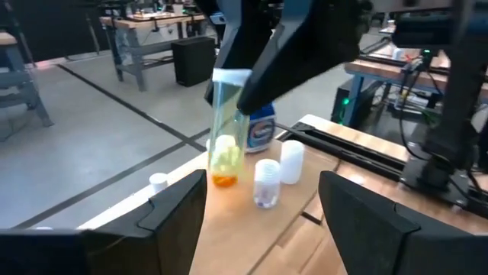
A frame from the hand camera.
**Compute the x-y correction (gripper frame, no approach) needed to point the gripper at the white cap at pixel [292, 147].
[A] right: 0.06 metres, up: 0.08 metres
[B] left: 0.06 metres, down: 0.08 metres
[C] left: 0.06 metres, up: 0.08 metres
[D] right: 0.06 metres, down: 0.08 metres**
[D] right: 0.06 metres, down: 0.08 metres

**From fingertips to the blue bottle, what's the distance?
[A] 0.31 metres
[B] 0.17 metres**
[A] 0.31 metres

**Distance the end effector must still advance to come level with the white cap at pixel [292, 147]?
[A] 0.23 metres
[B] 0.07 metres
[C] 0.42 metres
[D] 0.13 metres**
[A] 0.23 metres

